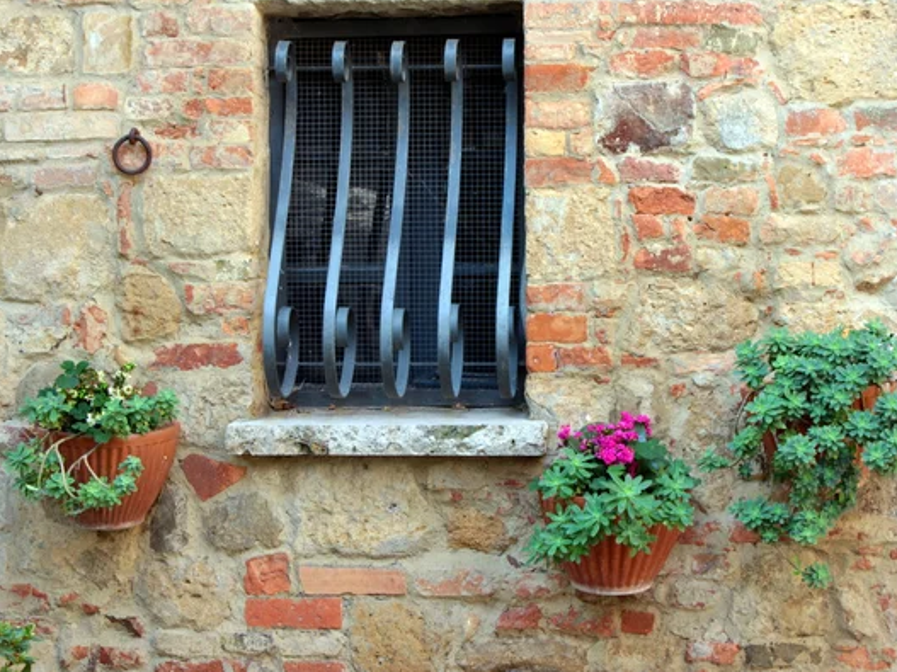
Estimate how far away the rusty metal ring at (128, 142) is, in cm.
330.3
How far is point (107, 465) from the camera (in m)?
3.11
